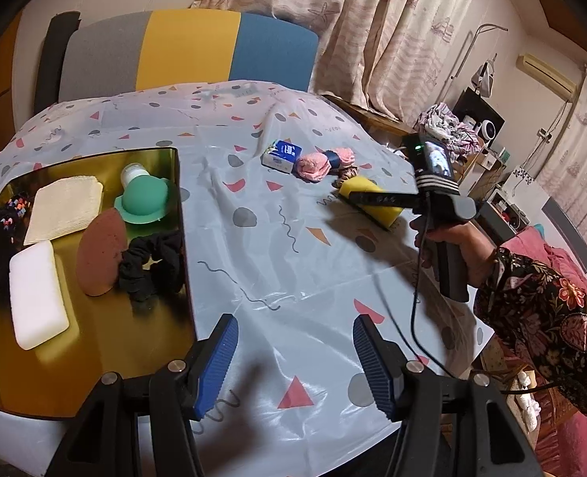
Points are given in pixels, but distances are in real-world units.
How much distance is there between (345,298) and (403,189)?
38.5cm

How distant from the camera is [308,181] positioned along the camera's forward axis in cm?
40.0

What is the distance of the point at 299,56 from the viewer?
0.87m

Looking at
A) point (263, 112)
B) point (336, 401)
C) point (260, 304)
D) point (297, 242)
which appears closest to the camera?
point (336, 401)

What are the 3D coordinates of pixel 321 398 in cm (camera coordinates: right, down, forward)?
(2.2, 12.1, 15.5)

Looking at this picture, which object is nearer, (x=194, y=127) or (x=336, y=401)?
(x=336, y=401)

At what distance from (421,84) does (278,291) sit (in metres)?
1.70

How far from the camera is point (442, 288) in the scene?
25.8 centimetres

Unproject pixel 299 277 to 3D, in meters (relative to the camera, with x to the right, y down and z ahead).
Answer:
(0.006, 0.039, 0.240)

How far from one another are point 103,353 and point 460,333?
1.277 ft

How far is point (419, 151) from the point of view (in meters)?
0.25

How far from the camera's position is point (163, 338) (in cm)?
15.5

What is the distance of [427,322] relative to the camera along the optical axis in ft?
0.81

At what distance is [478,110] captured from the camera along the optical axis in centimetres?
161.7

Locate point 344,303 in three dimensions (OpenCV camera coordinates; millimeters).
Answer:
(51, 65, 232)

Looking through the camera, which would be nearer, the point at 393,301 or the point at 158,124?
the point at 393,301

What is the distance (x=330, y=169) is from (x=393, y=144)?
0.95 meters

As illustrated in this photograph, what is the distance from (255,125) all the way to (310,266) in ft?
1.37

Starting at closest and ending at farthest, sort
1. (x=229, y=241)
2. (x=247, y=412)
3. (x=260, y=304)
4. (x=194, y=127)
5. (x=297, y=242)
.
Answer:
(x=247, y=412) → (x=260, y=304) → (x=229, y=241) → (x=297, y=242) → (x=194, y=127)

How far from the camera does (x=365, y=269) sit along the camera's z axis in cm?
28.2

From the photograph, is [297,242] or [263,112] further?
[263,112]

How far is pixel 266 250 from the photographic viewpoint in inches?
9.95

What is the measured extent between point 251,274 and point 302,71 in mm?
1058
